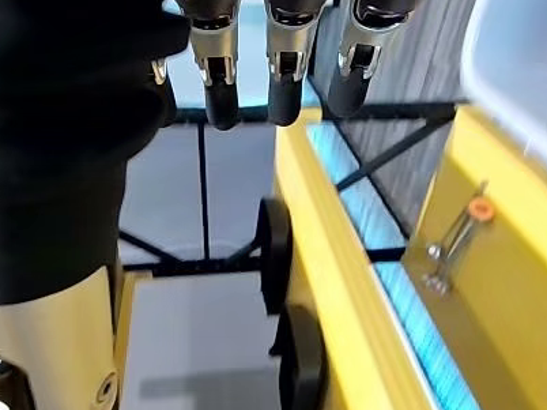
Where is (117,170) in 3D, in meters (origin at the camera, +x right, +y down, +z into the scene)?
(-0.023, -0.005, 0.064)

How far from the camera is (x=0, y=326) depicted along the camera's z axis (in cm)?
6.4

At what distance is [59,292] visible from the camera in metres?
0.065

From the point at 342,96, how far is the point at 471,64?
252mm

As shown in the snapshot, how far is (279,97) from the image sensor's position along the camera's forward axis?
187 mm

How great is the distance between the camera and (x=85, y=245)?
0.065 meters

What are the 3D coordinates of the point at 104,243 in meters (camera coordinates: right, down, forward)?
(-0.027, 0.006, 0.068)

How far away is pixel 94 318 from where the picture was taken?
73mm

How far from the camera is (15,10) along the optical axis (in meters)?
0.045

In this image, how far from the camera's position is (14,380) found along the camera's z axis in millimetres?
69

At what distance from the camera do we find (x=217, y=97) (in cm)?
18.7

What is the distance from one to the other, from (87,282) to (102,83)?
0.032 metres

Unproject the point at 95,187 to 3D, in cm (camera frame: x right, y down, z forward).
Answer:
(-2.6, -0.3, 6.2)

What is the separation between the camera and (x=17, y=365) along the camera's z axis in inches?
2.68

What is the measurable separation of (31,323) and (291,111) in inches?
5.97

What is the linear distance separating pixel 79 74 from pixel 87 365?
0.051m

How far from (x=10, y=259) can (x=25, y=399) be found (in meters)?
0.028
